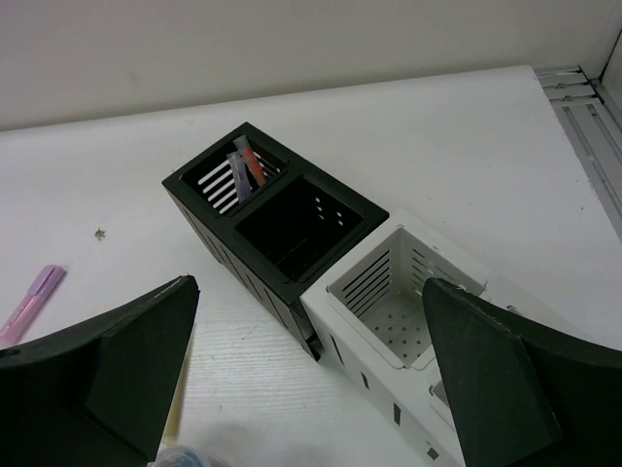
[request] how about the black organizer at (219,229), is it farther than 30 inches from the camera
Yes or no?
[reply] No
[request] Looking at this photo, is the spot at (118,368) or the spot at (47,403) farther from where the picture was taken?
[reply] spot at (118,368)
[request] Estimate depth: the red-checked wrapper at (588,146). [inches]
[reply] Not visible
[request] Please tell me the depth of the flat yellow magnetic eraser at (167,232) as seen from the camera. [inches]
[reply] Not visible
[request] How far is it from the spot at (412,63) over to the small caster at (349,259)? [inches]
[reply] Not in frame
